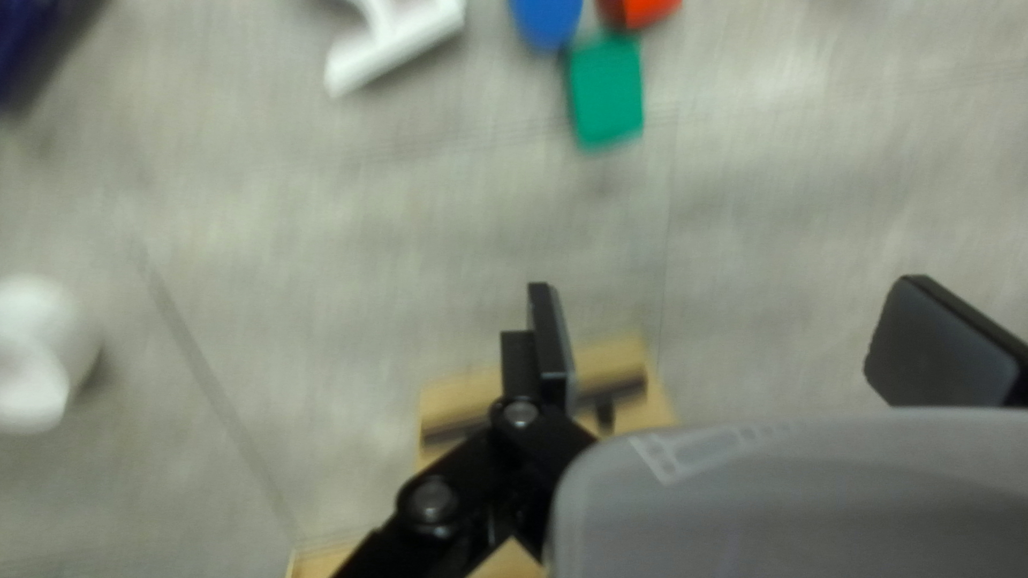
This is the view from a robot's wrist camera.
Operator: What is the maximum extent of the green block, in centimeters? A rough figure will do.
Robot: 5 cm.
Operator: I'm about to grab the green block. How wide is it, in centimeters? A rough figure will do.
Robot: 3 cm.
Operator: Give me the depth of the green block. Report lengths in centimeters. A rough figure will do.
Robot: 26 cm.
